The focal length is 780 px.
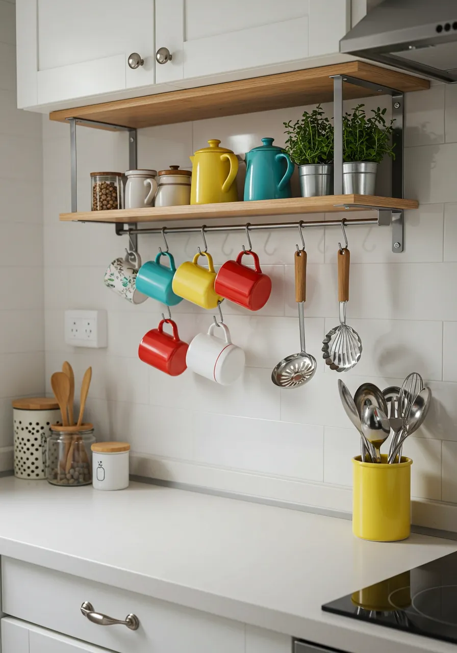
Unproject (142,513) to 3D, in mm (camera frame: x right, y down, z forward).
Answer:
(-205, 444, 1846)

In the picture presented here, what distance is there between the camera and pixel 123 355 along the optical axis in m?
2.25

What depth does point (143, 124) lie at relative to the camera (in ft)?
6.88

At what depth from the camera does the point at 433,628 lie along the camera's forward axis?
3.84 feet

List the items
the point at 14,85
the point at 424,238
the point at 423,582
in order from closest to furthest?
the point at 423,582
the point at 424,238
the point at 14,85

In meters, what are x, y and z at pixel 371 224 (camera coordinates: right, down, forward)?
(0.32, -0.23, 1.74)

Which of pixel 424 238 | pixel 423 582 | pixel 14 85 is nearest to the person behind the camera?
pixel 423 582

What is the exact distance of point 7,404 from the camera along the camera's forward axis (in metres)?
2.34

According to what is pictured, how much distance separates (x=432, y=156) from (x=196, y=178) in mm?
531

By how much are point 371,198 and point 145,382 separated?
0.94 m

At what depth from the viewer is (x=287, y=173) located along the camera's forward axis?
1.69 meters

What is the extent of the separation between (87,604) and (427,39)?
122cm

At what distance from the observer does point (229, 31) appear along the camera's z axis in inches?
62.3

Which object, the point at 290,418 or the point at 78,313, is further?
the point at 78,313

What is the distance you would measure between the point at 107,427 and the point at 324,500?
0.76 m

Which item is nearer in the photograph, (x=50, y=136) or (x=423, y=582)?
(x=423, y=582)

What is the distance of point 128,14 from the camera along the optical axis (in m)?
1.74

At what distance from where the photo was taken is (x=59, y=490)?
209 centimetres

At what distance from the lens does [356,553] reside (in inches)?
61.1

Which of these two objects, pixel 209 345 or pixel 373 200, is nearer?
pixel 373 200

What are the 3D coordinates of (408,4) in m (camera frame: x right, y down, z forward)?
(0.29, -0.53, 1.27)

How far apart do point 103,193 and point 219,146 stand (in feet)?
1.05

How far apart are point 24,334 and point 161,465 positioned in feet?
2.03
